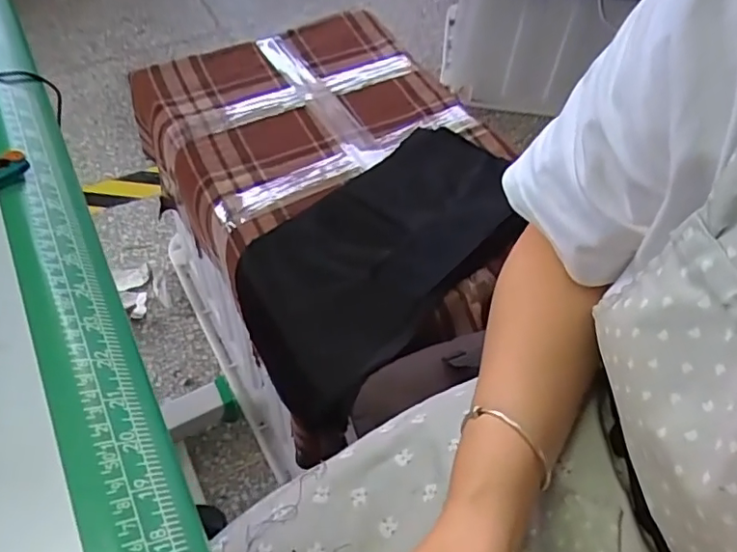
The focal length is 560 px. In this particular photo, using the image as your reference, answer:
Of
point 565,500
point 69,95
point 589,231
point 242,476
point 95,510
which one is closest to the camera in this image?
point 95,510

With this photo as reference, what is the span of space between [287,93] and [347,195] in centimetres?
27.3

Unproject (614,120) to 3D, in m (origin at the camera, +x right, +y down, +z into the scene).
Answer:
(0.113, -0.072, 0.257)

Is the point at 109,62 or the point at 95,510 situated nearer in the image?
the point at 95,510

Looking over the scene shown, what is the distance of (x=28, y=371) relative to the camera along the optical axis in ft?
0.931

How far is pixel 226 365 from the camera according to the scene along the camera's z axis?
44.81 inches

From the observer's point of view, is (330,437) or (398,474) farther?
(330,437)

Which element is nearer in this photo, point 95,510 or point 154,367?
point 95,510

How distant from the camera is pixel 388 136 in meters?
0.897

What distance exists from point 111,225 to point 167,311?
1.102 feet

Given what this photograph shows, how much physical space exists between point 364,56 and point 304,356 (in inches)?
27.31

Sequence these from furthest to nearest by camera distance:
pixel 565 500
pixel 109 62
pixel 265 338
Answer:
1. pixel 109 62
2. pixel 265 338
3. pixel 565 500

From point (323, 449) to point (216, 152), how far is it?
464 mm

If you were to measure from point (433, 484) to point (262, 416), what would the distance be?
71.8 centimetres

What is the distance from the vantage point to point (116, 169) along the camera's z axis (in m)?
1.626

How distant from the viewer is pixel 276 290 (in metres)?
0.625

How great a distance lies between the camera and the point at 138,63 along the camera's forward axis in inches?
89.38

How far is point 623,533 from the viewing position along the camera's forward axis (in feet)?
0.999

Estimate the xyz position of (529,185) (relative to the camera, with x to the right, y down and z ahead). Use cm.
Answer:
(9.7, -5.5, 33.9)

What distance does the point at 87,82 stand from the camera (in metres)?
1.895

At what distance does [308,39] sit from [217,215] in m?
0.535

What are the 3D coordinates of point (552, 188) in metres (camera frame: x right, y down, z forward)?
(0.103, -0.049, 0.313)

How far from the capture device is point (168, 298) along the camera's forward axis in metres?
1.244
